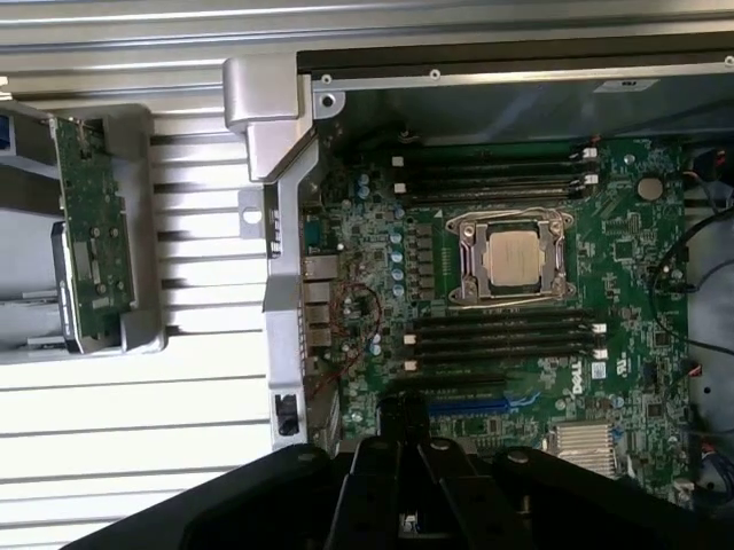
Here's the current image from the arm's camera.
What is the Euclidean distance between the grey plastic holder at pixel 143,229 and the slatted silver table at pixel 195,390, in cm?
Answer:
Around 14.0 cm, point to point.
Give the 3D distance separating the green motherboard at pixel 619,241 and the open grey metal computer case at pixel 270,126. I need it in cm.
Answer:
29.0 cm or so.
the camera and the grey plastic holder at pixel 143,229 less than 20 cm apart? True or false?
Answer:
False
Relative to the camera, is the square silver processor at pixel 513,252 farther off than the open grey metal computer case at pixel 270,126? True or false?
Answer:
True
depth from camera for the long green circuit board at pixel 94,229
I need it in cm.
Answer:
Somewhere near 31.3 cm.
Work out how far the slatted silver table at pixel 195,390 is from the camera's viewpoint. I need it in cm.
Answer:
It's roughly 38.0 cm from the lens.
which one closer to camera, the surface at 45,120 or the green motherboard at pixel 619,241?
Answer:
Should be the surface at 45,120.
